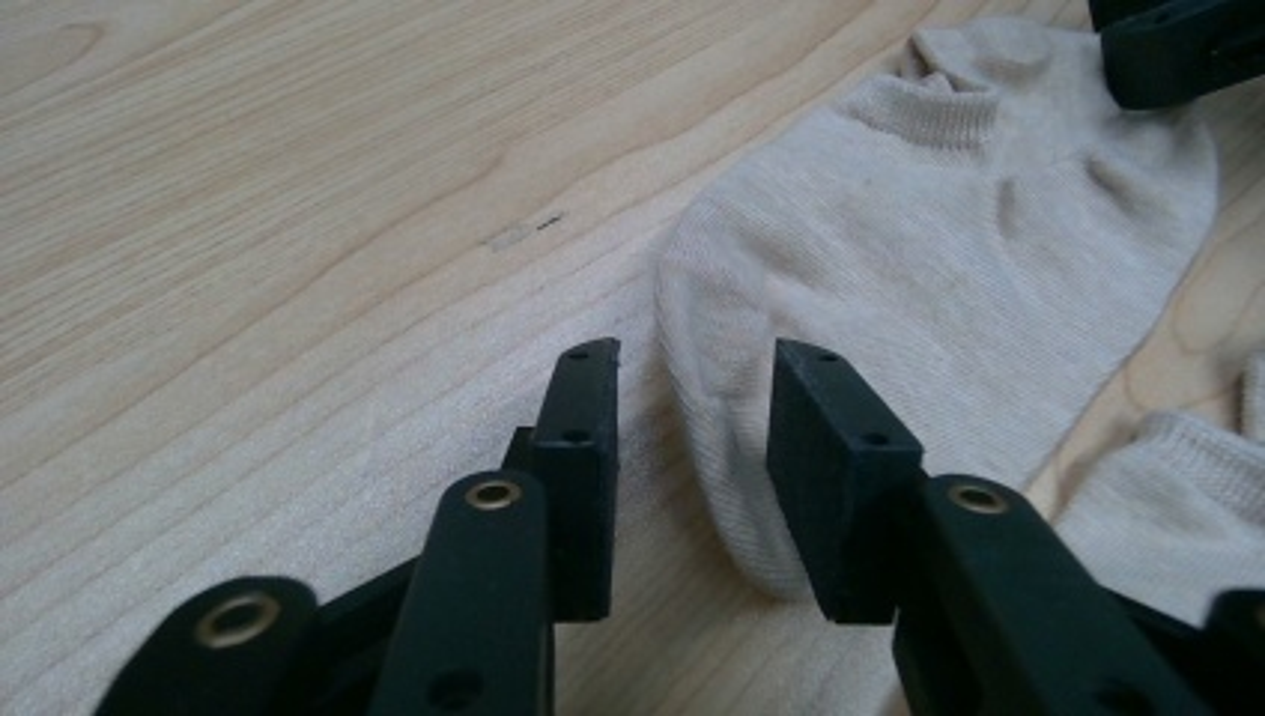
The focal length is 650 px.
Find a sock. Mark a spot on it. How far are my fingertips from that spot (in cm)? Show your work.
Where the fingertips would meet: at (688, 401), depth ≈ 11.4 cm
Sock: at (956, 234), depth ≈ 14.2 cm
Forward = object depth − fingertip depth = 14.2 − 11.4 = 2.8 cm
Right of the fingertips ≈ 6.1 cm
Down from the fingertips ≈ -3.5 cm
Distance = √(forward² + right² + down²) = √(2.8² + 6.1² + (-3.5)²) = 7.6 cm
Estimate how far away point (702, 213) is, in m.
0.120
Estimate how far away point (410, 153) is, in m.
0.143
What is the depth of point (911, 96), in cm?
15.8
